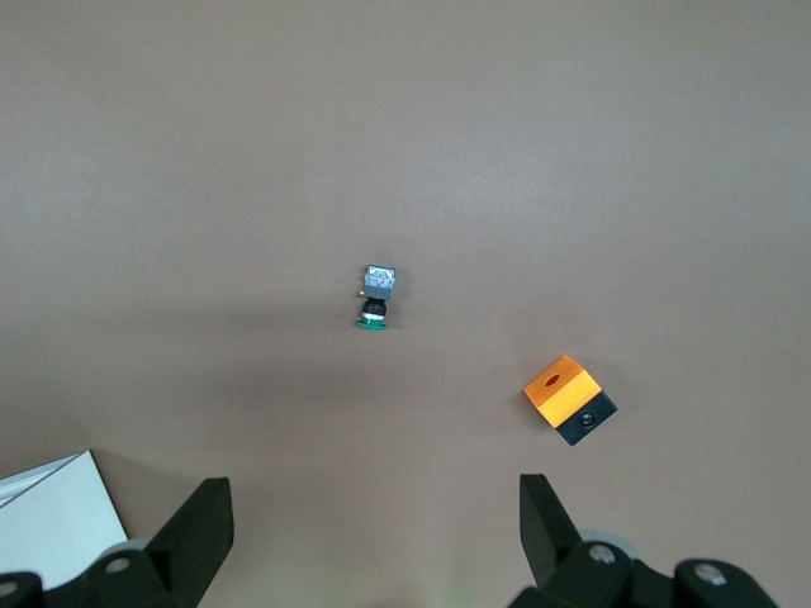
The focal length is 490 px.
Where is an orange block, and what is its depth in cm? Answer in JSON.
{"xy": [564, 386], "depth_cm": 56.7}
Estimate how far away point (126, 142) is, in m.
0.599
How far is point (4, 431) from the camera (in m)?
0.655
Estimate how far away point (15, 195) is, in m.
0.609
